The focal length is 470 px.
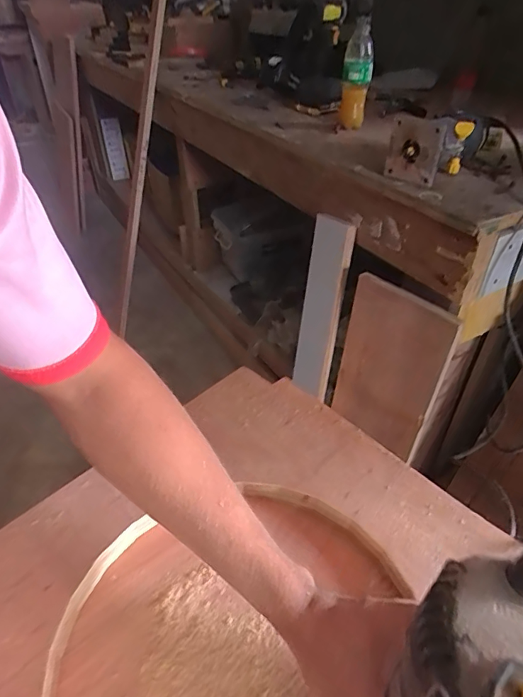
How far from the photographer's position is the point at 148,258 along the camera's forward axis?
83.25 inches

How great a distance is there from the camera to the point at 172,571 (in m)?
0.411

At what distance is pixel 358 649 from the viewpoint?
11.06 inches

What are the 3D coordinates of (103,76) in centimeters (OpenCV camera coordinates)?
(-58.8, -101.3, 174.5)

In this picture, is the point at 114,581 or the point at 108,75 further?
the point at 108,75

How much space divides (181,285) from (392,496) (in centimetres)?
146.9

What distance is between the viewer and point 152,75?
1.342 m

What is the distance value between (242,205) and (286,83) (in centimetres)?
40.1

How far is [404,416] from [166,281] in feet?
4.770

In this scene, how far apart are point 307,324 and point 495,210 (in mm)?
453

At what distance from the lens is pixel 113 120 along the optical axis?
86.95 inches

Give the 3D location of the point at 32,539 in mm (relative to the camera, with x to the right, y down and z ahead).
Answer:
(-202, 169, 413)

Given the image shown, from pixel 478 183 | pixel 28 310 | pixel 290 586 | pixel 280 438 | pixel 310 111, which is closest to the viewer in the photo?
pixel 28 310

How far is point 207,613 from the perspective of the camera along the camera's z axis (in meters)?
0.386

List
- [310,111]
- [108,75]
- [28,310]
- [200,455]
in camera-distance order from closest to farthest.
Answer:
[28,310], [200,455], [310,111], [108,75]

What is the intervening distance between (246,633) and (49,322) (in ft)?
0.932

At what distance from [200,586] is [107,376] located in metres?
0.201

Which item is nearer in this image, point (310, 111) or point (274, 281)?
point (310, 111)

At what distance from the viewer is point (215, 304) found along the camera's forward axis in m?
1.616

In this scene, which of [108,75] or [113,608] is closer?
[113,608]

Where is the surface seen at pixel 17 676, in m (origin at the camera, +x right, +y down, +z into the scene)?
(-0.173, 0.233, 0.332)

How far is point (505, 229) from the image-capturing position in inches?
25.17

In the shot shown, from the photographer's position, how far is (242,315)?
4.814ft
